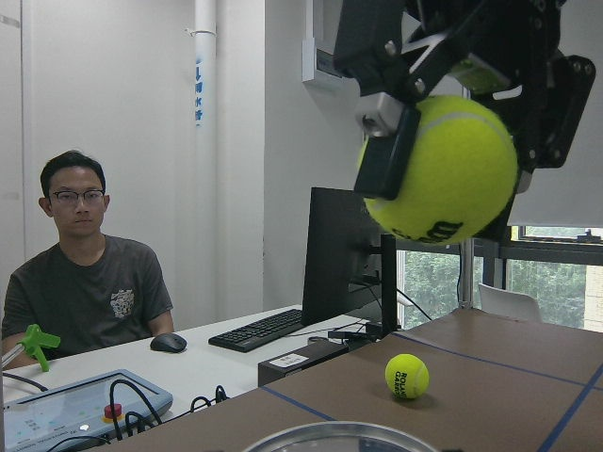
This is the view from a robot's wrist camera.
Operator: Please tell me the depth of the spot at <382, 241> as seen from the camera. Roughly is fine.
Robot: Approx. 4 ft
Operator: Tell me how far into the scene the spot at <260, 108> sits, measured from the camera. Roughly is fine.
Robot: Approx. 8 ft
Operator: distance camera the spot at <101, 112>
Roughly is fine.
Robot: Approx. 7 ft
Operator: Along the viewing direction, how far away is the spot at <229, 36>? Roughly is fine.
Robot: Approx. 8 ft
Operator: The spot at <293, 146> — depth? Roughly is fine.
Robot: Approx. 8 ft
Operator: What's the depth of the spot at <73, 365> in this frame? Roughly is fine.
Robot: Approx. 4 ft
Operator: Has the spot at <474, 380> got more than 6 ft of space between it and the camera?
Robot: No
